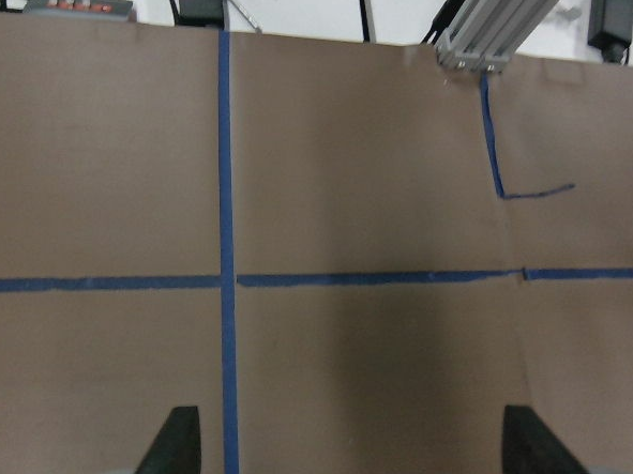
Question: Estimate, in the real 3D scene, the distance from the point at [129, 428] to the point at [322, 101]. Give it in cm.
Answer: 30.2

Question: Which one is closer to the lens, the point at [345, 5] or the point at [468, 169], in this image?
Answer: point at [468, 169]

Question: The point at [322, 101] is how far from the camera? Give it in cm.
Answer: 44.1

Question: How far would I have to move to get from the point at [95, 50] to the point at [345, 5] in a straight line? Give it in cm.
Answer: 28.8

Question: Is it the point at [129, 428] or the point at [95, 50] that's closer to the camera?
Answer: point at [129, 428]

